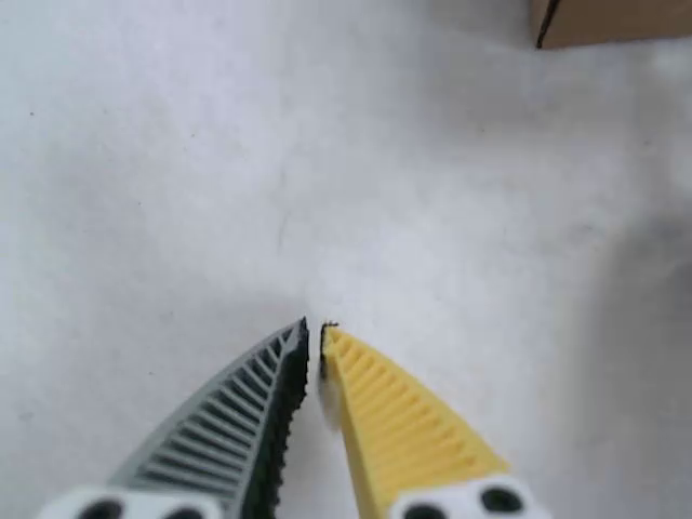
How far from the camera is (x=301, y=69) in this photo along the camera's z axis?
159mm

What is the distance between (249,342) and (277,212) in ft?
0.132

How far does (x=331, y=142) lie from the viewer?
15.3 cm

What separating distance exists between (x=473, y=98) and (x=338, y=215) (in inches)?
2.12

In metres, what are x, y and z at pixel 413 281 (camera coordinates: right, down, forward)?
(0.019, 0.006, 0.141)

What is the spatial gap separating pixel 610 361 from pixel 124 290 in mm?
142

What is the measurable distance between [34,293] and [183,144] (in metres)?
0.068

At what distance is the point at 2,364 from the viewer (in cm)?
15.6

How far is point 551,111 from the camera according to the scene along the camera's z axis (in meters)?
0.144

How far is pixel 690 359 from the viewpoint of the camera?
0.126 metres

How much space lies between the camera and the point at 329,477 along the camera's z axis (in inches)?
5.31

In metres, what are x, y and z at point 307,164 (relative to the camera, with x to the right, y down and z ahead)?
(-0.012, -0.030, 0.153)

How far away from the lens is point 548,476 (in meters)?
0.126

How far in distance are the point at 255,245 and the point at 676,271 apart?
0.118 meters

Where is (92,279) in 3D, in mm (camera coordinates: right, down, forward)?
(-81, 6, 156)

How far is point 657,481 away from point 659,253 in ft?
0.192

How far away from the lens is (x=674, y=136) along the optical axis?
0.450ft

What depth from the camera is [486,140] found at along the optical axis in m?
0.145
